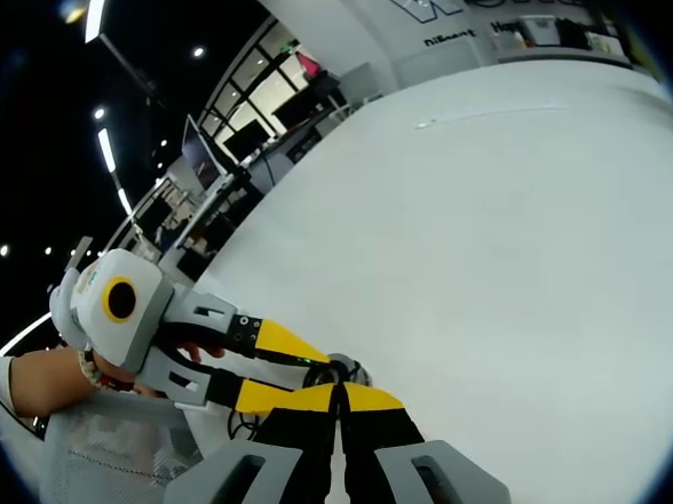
How far is pixel <375, 297> to pixel <267, 79>, in cm? Return JSON.
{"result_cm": 389.8}
Let me know the depth of pixel <150, 399>. Answer in cm. Return JSON.
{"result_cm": 21.9}
Which has the larger distance to the camera, pixel <147, 221> or pixel <375, 297>? Return JSON.
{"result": "pixel <147, 221>"}
Let me check the distance from pixel <192, 320> to pixel <240, 256>. Answer in cm. Return JSON.
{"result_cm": 31.8}
Pixel <267, 79> is how far from the camera, in cm? Return JSON.
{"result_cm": 284.2}
camera to pixel <530, 354> longer than camera to pixel <240, 256>? Return JSON.
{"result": false}
In this photo, does pixel <192, 320> lie less than 19 cm from the point the shot was taken from? Return JSON.
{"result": true}
How far is pixel <147, 221> away from pixel <150, 399>, in cm? Return JSON.
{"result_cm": 348.9}
